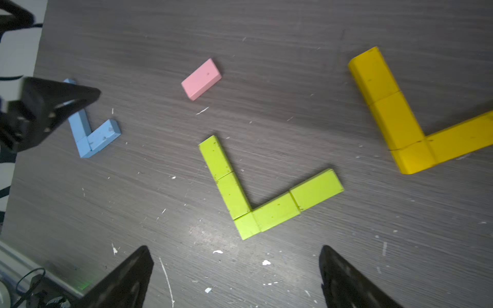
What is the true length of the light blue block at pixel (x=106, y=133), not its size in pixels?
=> My estimate is 6.7cm.
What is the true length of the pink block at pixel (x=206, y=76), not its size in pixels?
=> My estimate is 6.1cm.
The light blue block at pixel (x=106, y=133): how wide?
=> About 3.5cm.
